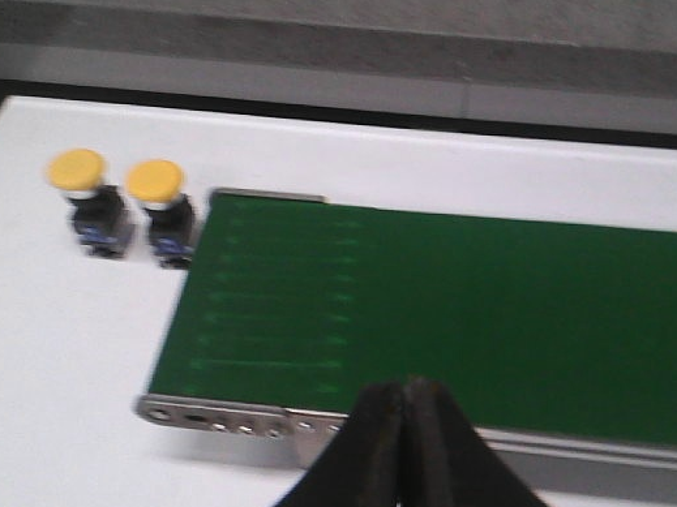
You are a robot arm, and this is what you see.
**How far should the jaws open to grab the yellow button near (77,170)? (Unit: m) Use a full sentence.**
Edge to edge, the yellow button near (77,170) spans 0.035 metres.

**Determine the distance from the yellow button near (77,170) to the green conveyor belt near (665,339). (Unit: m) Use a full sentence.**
The segment joining the yellow button near (77,170) and the green conveyor belt near (665,339) has a length of 0.384 metres.

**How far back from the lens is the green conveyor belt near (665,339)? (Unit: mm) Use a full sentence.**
The green conveyor belt near (665,339) lies at roughly 370 millimetres from the camera.

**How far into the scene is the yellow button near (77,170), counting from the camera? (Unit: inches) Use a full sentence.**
The distance from the camera to the yellow button near (77,170) is 16.7 inches.

